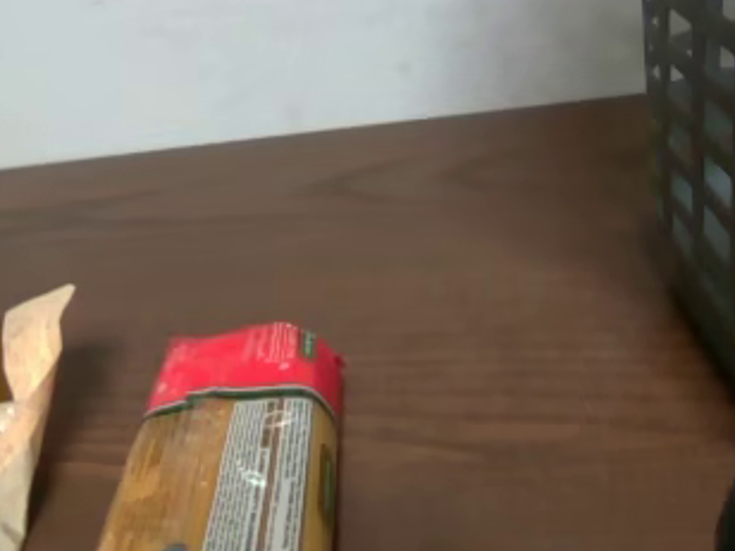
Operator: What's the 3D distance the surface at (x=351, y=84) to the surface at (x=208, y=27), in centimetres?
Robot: I get 12 cm.
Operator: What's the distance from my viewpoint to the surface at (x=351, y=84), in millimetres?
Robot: I'd estimate 610 mm.
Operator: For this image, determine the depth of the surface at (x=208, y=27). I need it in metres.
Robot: It's 0.58 m away.
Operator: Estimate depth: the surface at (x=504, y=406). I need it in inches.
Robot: Close to 14 in.
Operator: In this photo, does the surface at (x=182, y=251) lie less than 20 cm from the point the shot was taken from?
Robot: no
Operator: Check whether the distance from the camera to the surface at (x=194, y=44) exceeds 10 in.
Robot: yes
